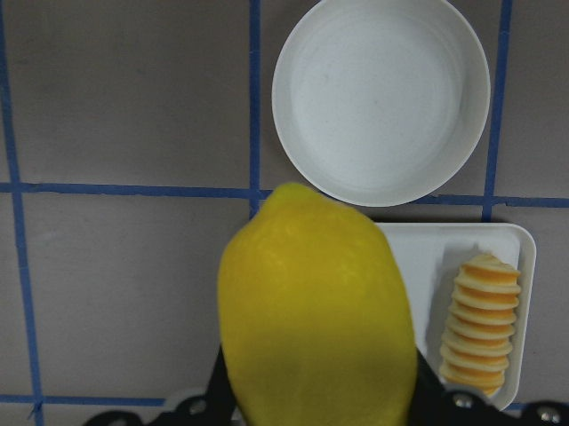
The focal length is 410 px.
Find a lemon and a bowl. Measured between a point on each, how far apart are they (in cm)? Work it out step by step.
Lemon: pixel (316, 327), depth ≈ 13.0 cm
Bowl: pixel (382, 80), depth ≈ 39.2 cm
Offset in the image plane ≈ 18.1 cm
Depth offset = 39.2 - 13.0 = 26.2 cm
Distance = √(offset in the image plane² + depth offset²) = √(18.1² + 26.2²) = 31.8 cm
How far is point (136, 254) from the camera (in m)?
0.427
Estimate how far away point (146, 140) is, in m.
0.404
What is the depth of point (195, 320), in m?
0.443
